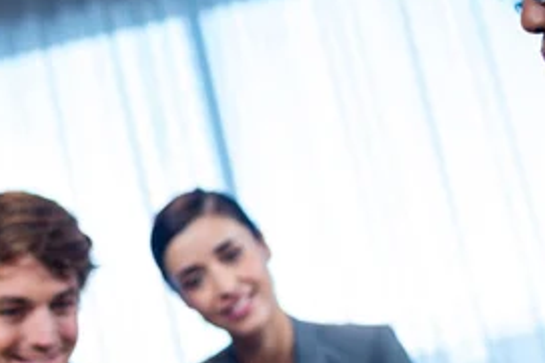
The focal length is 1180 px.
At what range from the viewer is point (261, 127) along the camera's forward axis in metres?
4.22

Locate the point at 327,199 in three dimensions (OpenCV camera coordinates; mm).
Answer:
(193, 63, 4141)

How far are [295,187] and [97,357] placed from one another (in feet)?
2.97

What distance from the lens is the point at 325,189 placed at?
13.6 ft

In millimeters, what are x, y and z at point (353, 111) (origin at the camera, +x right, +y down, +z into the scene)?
(288, -248, 4207)

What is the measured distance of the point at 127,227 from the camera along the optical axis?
4.17m

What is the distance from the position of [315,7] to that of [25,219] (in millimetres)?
2220

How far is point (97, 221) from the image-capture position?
4191 millimetres

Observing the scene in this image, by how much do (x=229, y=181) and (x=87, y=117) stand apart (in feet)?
1.86

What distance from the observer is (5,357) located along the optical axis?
7.48 feet

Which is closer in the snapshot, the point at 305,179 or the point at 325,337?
the point at 325,337

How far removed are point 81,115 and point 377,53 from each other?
1.09 meters

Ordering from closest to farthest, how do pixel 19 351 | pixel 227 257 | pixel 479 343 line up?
pixel 19 351 < pixel 227 257 < pixel 479 343

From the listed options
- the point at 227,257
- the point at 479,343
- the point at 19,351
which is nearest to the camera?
the point at 19,351

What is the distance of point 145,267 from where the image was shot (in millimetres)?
4122

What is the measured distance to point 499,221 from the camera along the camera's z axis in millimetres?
4110

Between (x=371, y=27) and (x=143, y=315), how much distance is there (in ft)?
4.31

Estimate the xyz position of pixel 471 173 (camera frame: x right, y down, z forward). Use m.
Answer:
(0.70, -0.03, 4.15)

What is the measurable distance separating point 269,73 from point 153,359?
110 centimetres

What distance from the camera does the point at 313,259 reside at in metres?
4.09

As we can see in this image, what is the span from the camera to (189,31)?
4321 mm

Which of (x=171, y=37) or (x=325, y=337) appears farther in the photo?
(x=171, y=37)

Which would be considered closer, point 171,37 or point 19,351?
point 19,351
